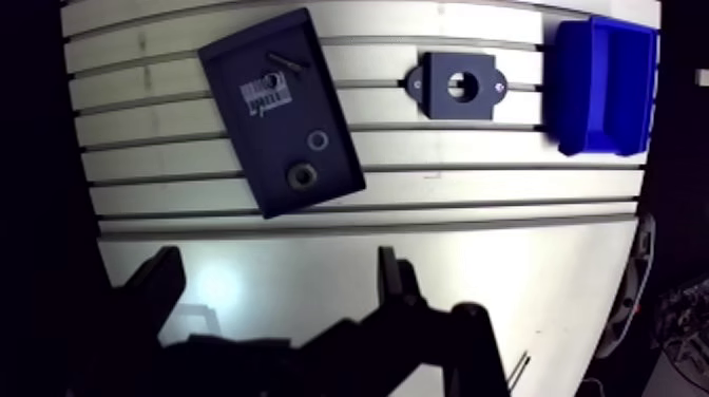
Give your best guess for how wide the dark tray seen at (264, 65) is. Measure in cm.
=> 12.7
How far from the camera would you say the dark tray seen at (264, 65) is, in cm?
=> 41.7
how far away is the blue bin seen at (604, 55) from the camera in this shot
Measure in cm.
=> 41.7
